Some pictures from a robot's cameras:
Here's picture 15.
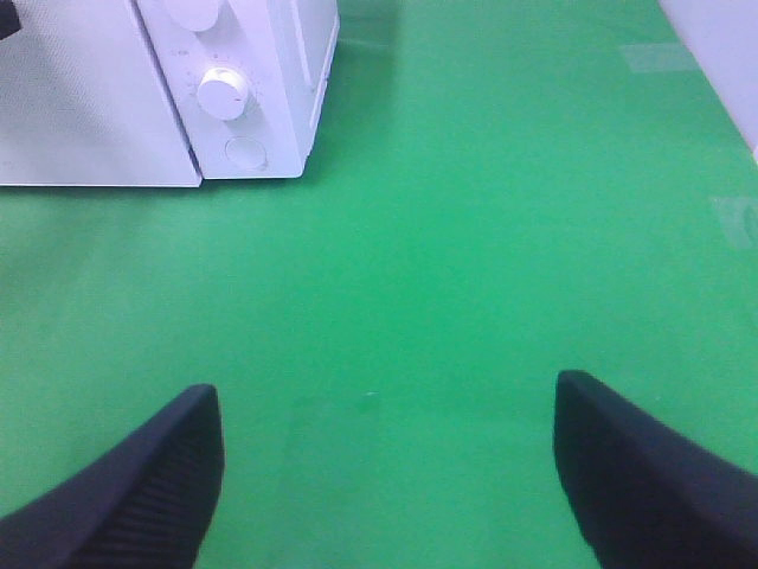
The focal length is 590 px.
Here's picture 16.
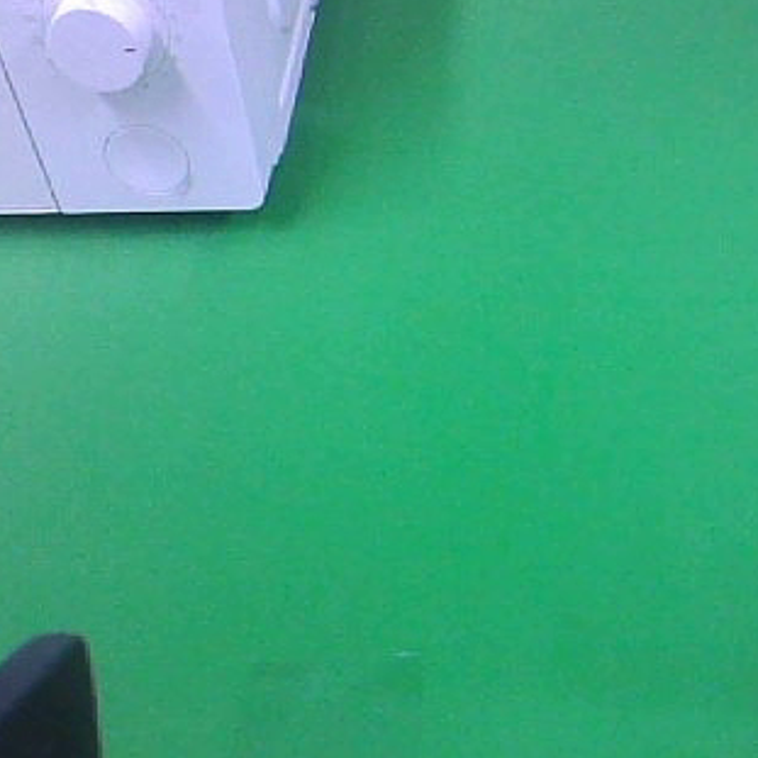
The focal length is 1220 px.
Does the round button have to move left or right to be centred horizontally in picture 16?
right
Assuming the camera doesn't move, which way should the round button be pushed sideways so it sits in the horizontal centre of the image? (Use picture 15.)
right
